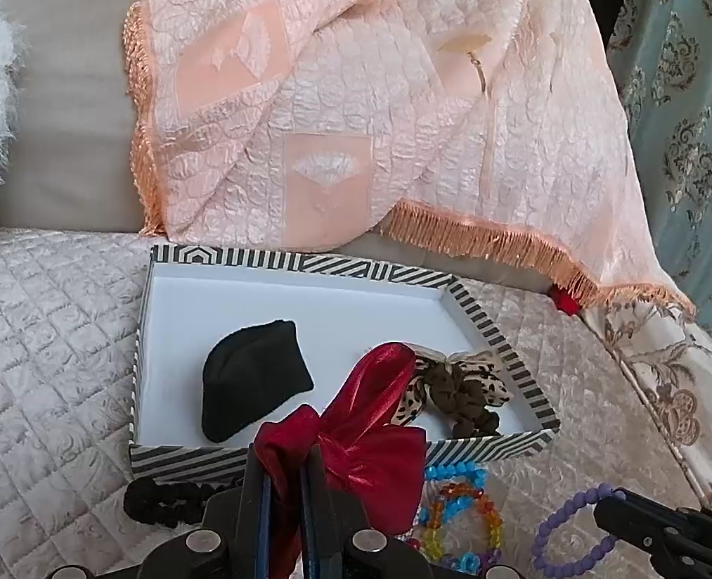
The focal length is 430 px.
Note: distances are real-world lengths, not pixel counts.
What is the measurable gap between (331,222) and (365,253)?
7.0cm

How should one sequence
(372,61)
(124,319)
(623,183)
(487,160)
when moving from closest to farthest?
(124,319), (372,61), (487,160), (623,183)

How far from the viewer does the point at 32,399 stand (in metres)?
0.228

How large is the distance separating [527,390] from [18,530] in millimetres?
402

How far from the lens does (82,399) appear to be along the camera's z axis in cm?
24.5

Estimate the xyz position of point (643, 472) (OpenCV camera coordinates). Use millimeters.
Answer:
(320, 175, 361)

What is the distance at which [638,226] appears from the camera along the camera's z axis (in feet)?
2.345

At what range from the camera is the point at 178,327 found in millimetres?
331

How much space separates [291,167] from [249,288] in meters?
0.158

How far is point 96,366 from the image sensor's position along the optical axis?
0.891ft

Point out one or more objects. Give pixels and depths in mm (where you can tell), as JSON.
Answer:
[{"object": "red satin bow", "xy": [361, 437]}, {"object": "leopard bow", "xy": [463, 392], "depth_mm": 342}, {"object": "black scrunchie", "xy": [168, 501], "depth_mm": 195}, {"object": "peach fringed throw", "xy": [379, 86], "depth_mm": 473}, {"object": "purple bead bracelet", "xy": [565, 532]}]

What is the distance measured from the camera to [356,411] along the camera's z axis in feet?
0.432

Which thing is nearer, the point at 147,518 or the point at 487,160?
the point at 147,518

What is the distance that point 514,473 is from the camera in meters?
0.311

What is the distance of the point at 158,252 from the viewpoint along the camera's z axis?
1.199 feet

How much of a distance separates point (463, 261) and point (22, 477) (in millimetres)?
564

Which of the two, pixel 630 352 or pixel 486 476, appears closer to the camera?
pixel 486 476

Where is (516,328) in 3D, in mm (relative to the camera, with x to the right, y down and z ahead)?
(203, 42, 519)
